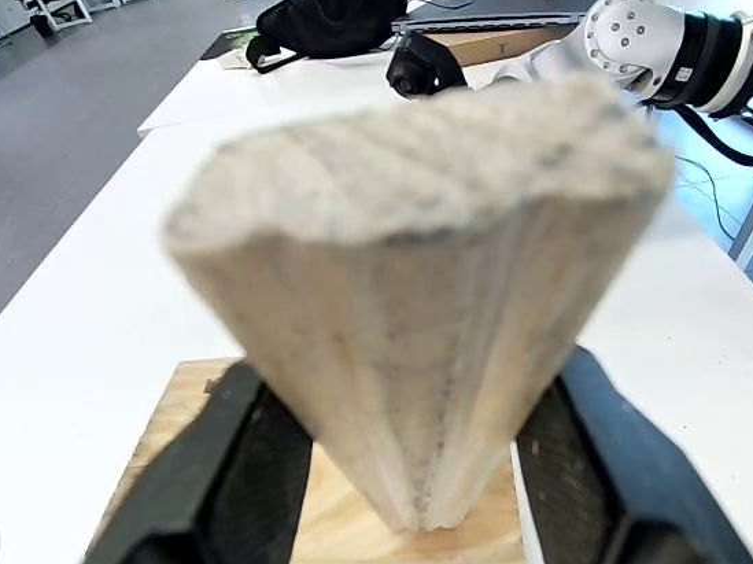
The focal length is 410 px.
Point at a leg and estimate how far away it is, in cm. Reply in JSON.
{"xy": [423, 314], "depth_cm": 5.3}
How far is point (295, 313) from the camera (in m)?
0.054
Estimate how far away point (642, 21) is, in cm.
29.8
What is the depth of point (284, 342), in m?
0.057
